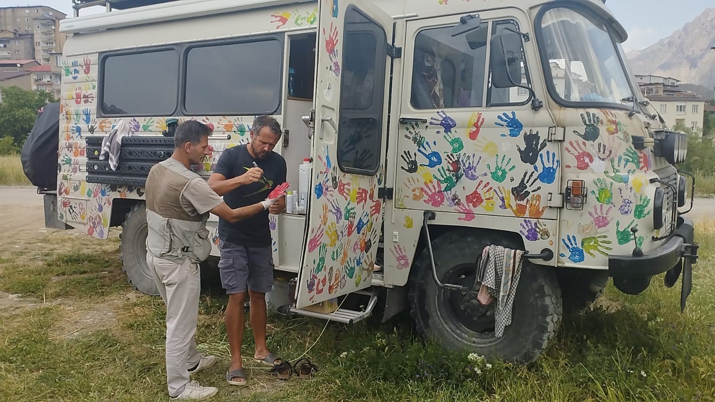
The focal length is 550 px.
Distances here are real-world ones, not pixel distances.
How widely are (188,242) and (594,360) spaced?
2.79m

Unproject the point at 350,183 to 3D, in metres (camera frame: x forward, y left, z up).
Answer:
(3.94, 0.05, 0.13)

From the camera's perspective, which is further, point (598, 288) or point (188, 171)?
point (598, 288)

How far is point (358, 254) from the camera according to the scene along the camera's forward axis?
13.6 feet

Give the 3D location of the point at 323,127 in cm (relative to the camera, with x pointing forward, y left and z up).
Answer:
(363, 22, 48)

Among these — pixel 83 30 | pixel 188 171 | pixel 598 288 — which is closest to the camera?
pixel 188 171

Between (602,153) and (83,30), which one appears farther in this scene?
(83,30)

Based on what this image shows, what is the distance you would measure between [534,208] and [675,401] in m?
1.43

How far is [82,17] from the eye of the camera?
19.5ft

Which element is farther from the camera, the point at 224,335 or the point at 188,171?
the point at 224,335

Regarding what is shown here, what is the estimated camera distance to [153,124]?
17.8 feet

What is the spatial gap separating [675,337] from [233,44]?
4.40 metres

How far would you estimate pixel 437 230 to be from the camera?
4.31 meters

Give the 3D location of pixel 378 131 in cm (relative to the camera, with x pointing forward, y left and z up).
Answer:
(427, -16, 54)

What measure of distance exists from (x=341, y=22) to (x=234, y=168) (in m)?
1.23

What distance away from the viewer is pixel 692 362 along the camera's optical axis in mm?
3725

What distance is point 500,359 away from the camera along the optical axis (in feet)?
12.8

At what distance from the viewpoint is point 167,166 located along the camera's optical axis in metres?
3.47

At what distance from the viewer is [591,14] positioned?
4.13 m

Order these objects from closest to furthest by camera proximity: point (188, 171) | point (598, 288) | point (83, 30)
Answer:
point (188, 171) → point (598, 288) → point (83, 30)

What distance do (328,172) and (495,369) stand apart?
5.65 ft

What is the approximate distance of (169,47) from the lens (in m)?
5.37

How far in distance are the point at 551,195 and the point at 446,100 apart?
1.04 meters
